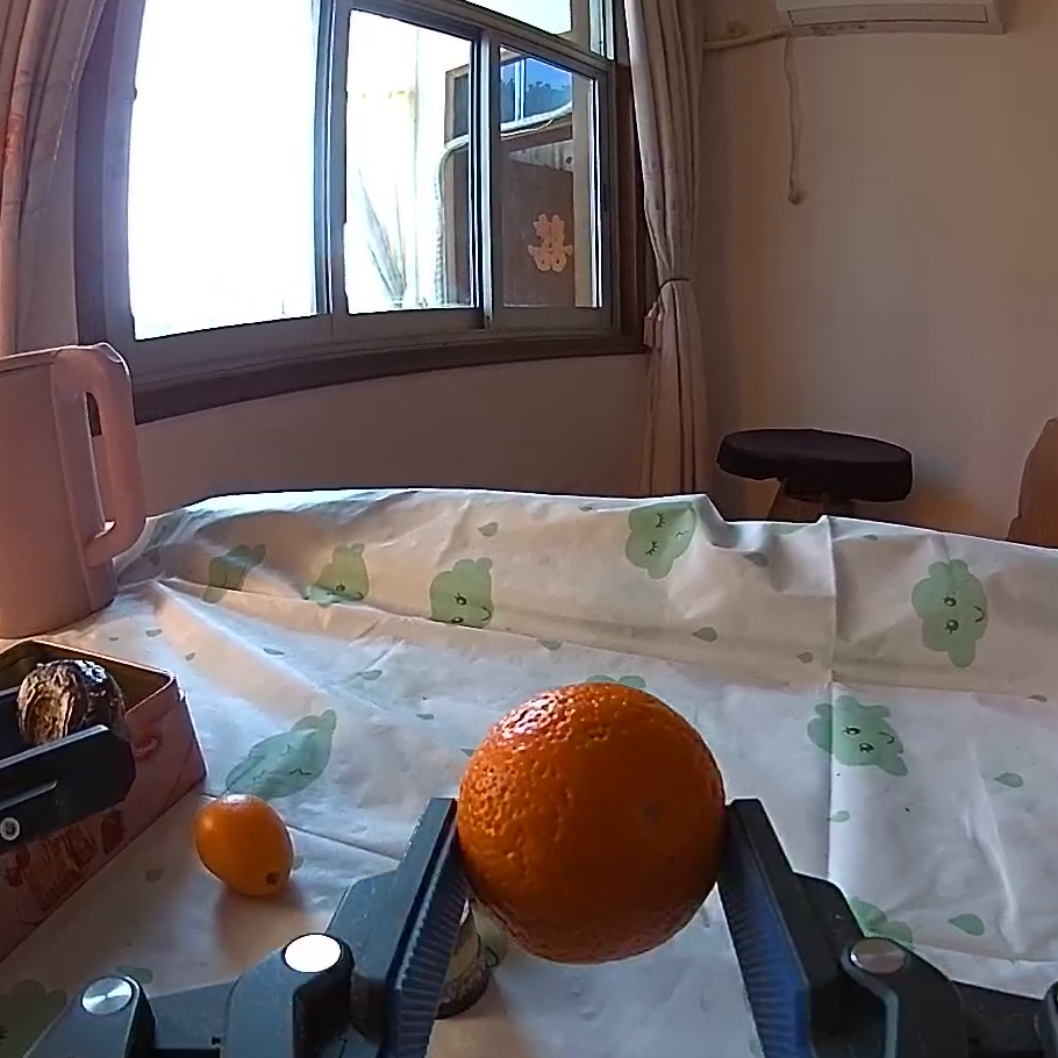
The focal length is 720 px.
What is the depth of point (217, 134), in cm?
107.3
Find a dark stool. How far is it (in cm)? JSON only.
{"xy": [822, 472], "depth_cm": 189.1}
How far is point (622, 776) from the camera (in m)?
0.102
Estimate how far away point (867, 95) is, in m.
1.789
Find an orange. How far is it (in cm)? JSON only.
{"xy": [590, 798], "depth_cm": 10.0}
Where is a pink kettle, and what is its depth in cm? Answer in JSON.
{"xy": [47, 520], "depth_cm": 42.2}
